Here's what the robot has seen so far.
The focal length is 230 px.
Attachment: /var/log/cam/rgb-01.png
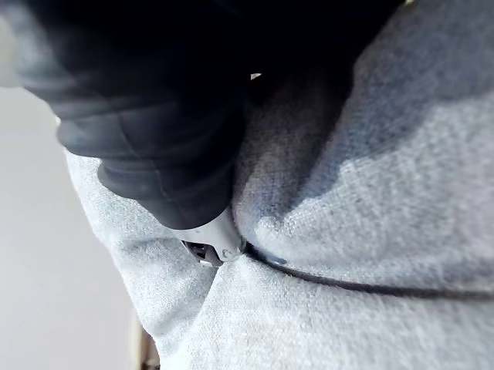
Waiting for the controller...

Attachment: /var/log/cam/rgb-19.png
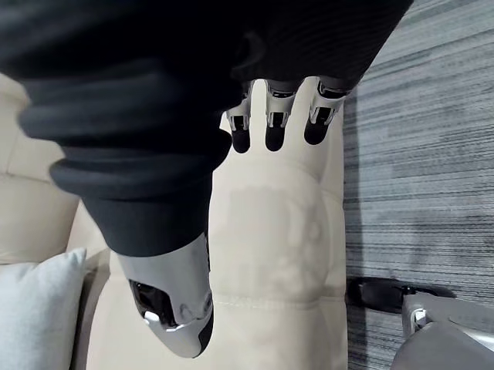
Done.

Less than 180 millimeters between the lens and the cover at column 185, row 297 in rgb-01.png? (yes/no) yes
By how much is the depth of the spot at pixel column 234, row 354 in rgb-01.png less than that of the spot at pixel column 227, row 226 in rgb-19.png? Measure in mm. 207 millimeters
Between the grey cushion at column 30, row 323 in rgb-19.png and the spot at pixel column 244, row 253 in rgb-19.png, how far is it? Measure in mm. 400 millimeters
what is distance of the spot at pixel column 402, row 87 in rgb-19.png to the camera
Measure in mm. 637 millimeters
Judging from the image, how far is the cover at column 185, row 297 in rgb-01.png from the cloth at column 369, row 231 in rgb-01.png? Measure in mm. 98 millimeters
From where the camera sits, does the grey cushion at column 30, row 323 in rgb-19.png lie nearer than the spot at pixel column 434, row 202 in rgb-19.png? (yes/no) yes
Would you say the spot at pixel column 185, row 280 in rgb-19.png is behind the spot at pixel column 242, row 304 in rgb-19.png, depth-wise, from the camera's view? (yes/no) no
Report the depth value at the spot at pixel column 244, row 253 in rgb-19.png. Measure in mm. 283 millimeters
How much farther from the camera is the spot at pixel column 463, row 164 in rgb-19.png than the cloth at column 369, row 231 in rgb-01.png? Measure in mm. 456 millimeters
